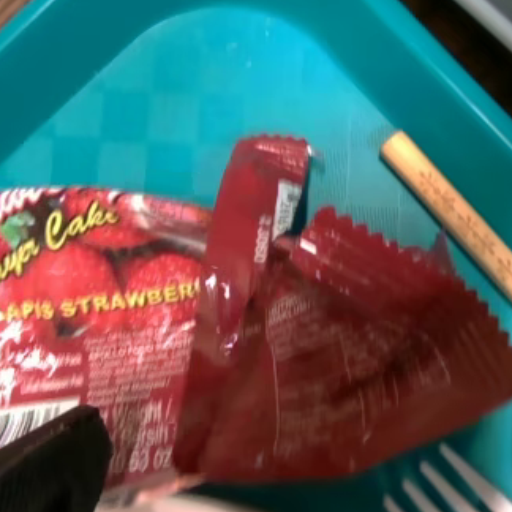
(1) After a pan to centre the teal serving tray at (154, 62) that goes twice as far as needed, on which side of centre does the teal serving tray at (154, 62) end up, right or left?
Solution: right
(2) For someone standing behind the camera and looking the same way, is the white plastic fork at (476, 481) to their right or left?
Solution: right
(3) Scanning sideways across the image, starting from which edge, left or right, would the teal serving tray at (154, 62) turn up sooner?
Solution: left
